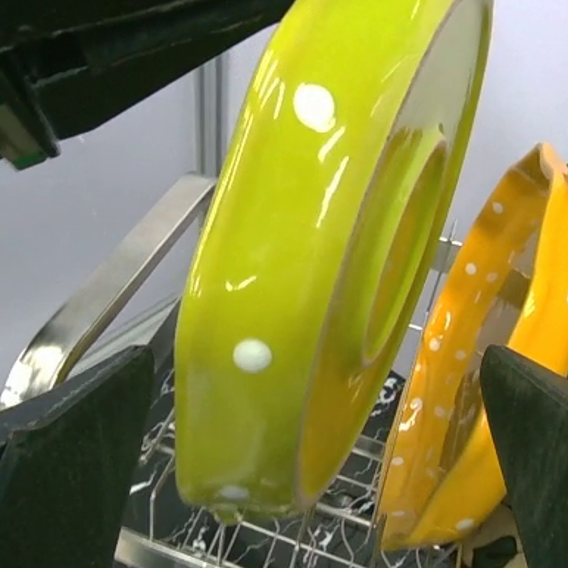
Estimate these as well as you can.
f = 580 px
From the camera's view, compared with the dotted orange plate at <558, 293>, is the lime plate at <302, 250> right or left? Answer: left
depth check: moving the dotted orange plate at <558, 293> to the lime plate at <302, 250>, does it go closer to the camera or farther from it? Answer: closer
